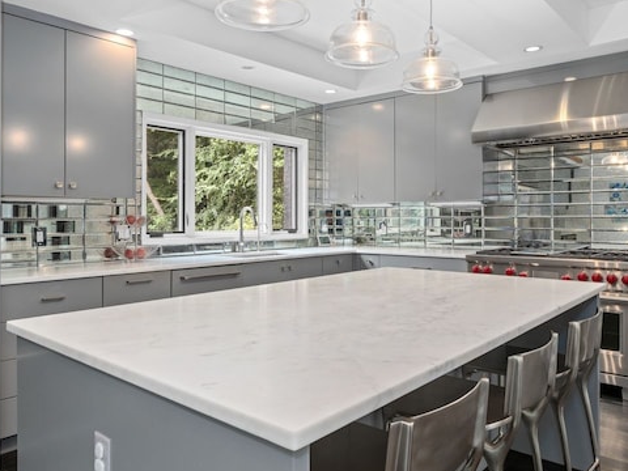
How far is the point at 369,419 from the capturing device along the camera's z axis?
6.67 ft

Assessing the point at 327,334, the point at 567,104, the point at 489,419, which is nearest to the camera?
the point at 327,334

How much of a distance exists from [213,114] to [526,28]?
247 cm

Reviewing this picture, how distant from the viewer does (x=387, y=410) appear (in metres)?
1.84

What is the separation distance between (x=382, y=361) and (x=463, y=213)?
3.93 meters

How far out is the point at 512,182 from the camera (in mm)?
4605

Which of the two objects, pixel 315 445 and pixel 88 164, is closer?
pixel 315 445

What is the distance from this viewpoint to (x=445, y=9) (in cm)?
307

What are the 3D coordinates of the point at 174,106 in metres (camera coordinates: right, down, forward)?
(-1.08, -1.00, 4.16)

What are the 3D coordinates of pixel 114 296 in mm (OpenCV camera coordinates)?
(-1156, 353, 3103)

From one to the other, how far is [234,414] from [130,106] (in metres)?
3.08

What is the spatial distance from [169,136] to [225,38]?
0.93 metres

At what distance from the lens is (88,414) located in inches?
50.8

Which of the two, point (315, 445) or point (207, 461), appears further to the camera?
point (315, 445)

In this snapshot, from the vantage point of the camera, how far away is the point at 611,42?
11.6ft

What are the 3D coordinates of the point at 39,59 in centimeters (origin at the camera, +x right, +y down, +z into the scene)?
(-157, -101, 307)

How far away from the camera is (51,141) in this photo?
10.3ft

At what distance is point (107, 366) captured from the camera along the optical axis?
1153 millimetres

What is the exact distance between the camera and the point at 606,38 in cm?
354

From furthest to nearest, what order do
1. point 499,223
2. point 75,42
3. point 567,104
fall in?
point 499,223
point 567,104
point 75,42

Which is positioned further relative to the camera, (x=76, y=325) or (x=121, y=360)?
(x=76, y=325)

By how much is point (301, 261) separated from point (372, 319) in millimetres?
2766

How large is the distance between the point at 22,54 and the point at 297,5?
197 cm
